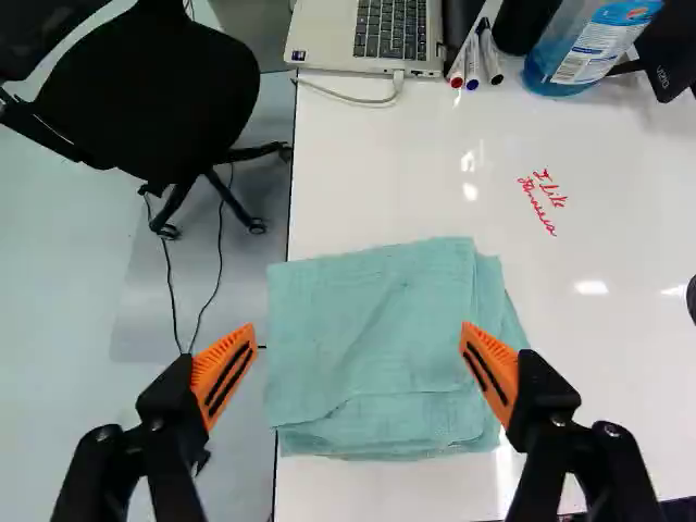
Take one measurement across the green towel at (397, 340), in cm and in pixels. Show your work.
Actual size ≈ 21.1 cm
Opposite edges: (397, 245), (397, 459)
Size in pixels = 459 - 245 = 214 px
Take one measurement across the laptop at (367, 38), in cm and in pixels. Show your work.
Actual size ≈ 22.2 cm
Opposite edges: (287, 38), (442, 38)
Size in pixels = 442 - 287 = 155 px
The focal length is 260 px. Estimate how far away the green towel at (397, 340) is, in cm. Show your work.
Depth = focal length * actual size / size in pixels = 260 * 21.1 / 214 = 25.6 cm
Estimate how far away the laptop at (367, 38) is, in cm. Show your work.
Depth = focal length * actual size / size in pixels = 260 * 22.2 / 155 = 37.2 cm
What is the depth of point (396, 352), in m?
0.253
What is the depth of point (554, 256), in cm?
30.0
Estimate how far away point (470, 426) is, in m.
0.235
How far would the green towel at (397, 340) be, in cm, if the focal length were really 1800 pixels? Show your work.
Depth = focal length * actual size / size in pixels = 1800 * 21.1 / 214 = 177.5 cm
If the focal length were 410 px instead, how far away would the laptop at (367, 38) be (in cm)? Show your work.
Depth = focal length * actual size / size in pixels = 410 * 22.2 / 155 = 58.7 cm
